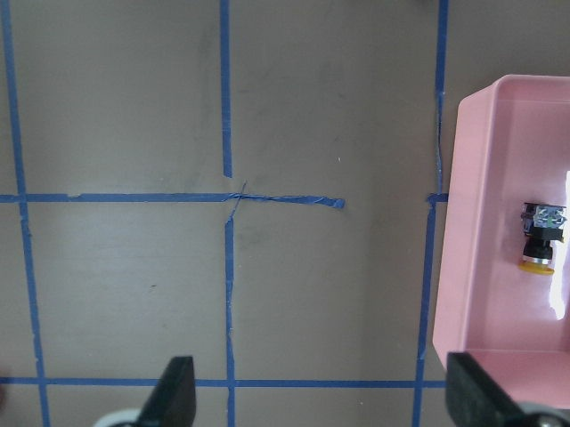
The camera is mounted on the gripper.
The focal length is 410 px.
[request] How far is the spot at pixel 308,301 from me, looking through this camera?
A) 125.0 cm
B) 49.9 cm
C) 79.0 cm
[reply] B
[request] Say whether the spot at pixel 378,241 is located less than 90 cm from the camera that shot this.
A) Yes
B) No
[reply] A
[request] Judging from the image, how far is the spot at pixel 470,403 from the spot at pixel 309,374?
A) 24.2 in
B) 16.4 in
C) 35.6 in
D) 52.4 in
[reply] B
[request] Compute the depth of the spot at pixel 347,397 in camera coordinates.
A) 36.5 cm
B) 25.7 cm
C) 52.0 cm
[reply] C
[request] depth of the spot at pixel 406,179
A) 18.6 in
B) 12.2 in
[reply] A
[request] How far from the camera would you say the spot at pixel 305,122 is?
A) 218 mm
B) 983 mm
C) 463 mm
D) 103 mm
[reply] C
